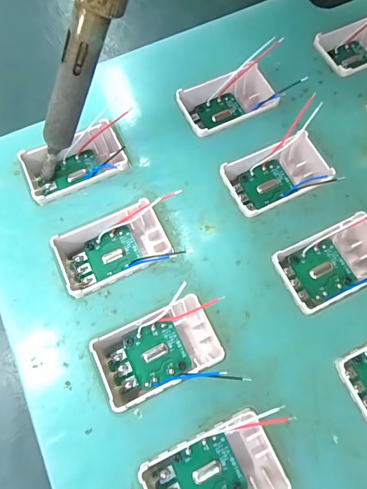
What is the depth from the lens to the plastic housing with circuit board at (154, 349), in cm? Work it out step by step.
Opposite edges: (101, 381), (213, 327)
Real span parallel to the image plane ≈ 3.4 cm
Span in the image = √((213 − 101)² + (381 − 327)²) = 124 px
Focal length ≈ 350 px
Distance = focal length × real span / span in the image = 350 × 3.4 / 124 = 9.6 cm
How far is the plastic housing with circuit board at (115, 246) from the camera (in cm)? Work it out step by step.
Opposite edges: (60, 270), (161, 224)
Real span parallel to the image plane ≈ 3.4 cm
Span in the image = √((161 − 60)² + (270 − 224)²) = 111 px
Distance = focal length × real span / span in the image = 350 × 3.4 / 111 = 10.7 cm
